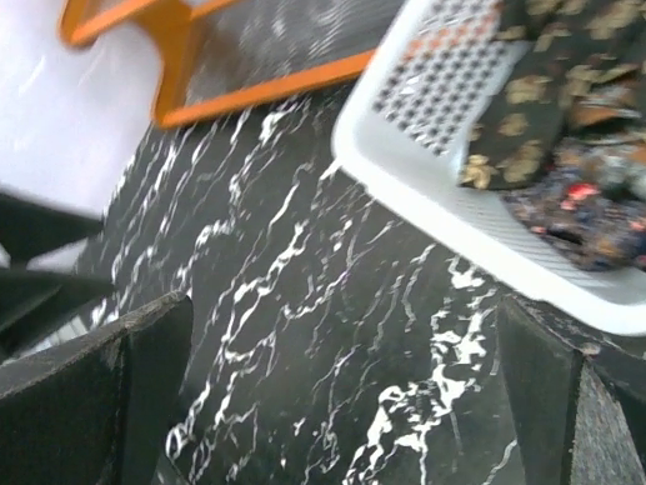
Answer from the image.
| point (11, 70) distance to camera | 0.731 m |
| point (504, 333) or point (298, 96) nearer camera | point (504, 333) |
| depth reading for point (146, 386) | 0.122 m |
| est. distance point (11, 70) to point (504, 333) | 0.782 m |
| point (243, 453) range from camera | 0.514 m |
